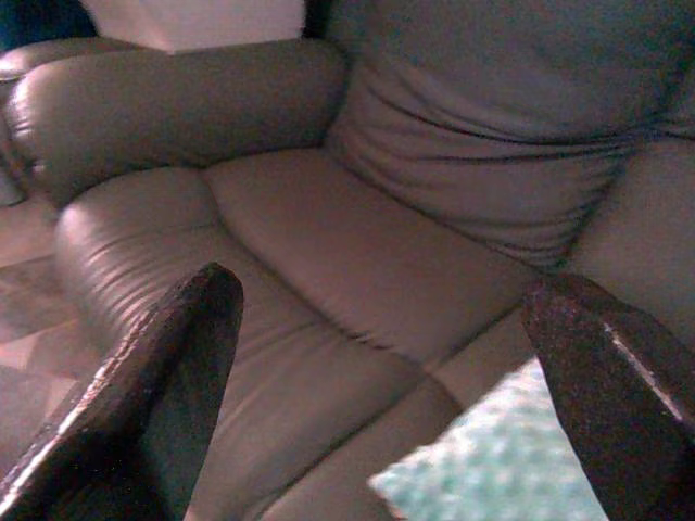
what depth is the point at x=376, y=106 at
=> 0.783 meters from the camera.
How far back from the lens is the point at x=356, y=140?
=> Its depth is about 0.818 meters.
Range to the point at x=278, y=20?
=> The point at x=278, y=20 sits about 0.907 meters away.
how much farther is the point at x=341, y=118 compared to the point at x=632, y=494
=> Looks like 0.797 meters.
